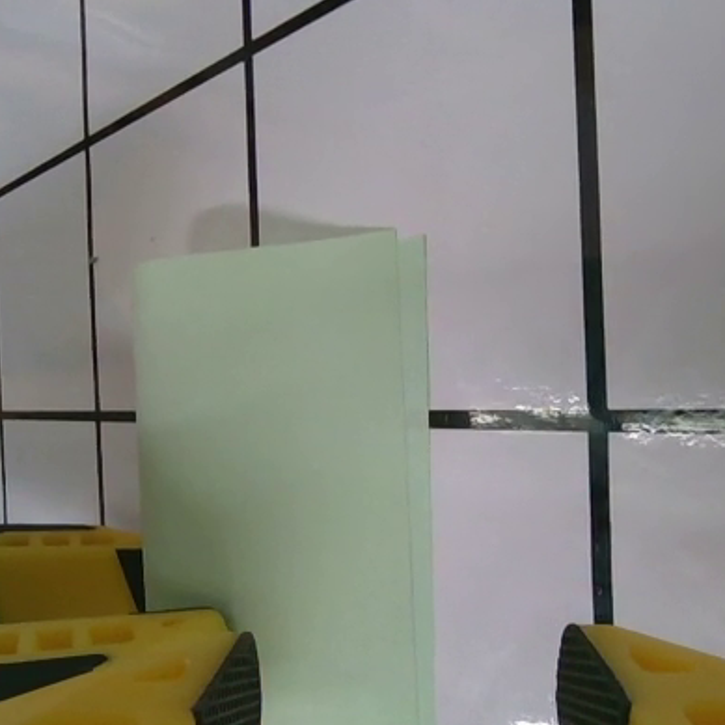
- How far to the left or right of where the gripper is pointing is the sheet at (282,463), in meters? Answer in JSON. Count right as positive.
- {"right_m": -0.031}
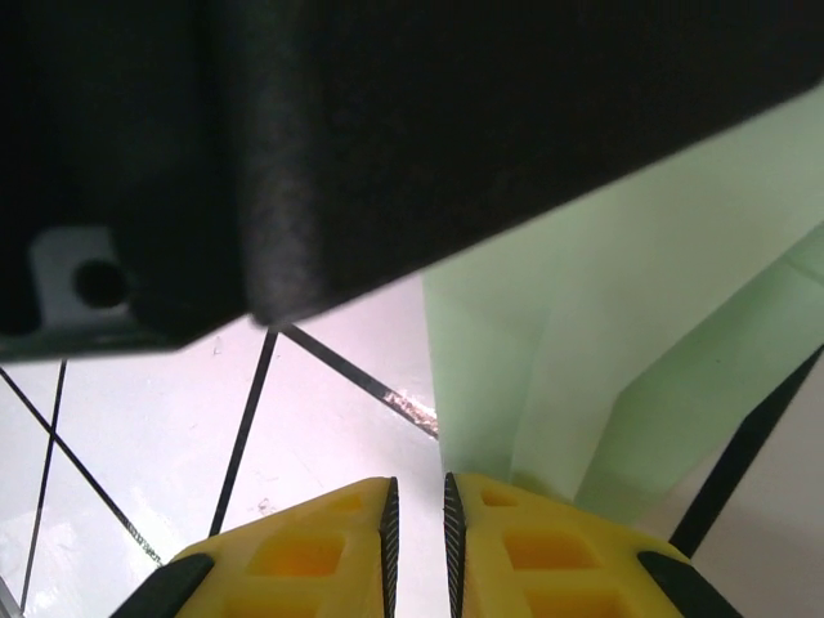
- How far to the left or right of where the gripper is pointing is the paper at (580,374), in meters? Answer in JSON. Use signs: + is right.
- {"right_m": 0.028}
